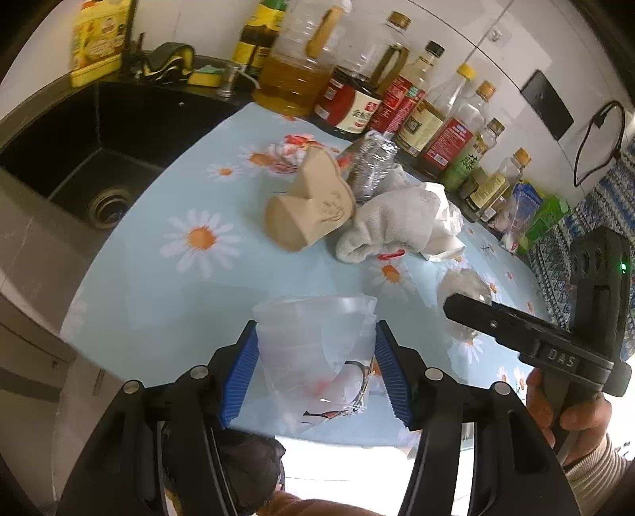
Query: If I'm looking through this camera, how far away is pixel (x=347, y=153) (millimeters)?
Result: about 255 millimeters
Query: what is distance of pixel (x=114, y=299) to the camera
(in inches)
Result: about 4.9 inches
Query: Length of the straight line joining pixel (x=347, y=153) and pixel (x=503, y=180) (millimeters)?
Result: about 339 millimeters
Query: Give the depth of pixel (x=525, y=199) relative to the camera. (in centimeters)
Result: about 42.0 centimeters
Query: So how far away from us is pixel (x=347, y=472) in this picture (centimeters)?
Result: about 12.9 centimeters
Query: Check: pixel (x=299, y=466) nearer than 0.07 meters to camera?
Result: no
